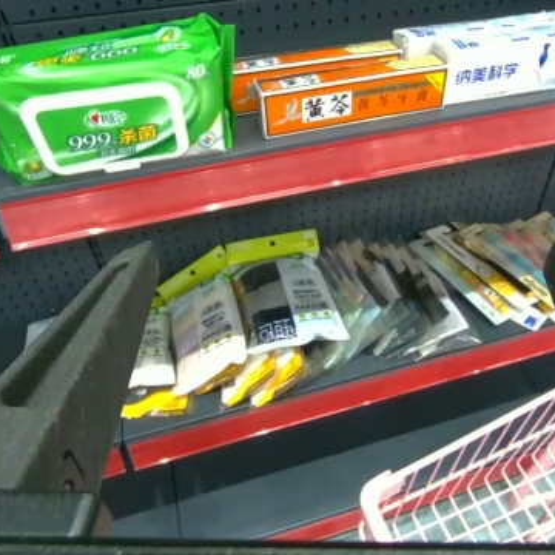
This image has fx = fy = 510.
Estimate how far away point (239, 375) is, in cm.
71.8
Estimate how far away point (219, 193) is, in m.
0.453
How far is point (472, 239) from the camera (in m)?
0.926
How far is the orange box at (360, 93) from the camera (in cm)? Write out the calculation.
Physical size ~ 17.6 cm
Edge pixels: (263, 109), (444, 81)
Size in pixels = sqrt((444 - 263)**2 + (109 - 81)**2) = 183 px
Distance from the camera = focal length * physical size / size in pixels = 510 * 17.6 / 183 = 49.0 cm
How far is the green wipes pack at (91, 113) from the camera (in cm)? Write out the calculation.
Physical size ~ 10.2 cm
Edge pixels: (80, 37), (101, 171)
Size in pixels = sqrt((101 - 80)**2 + (171 - 37)**2) = 136 px
Distance from the camera = focal length * physical size / size in pixels = 510 * 10.2 / 136 = 38.2 cm
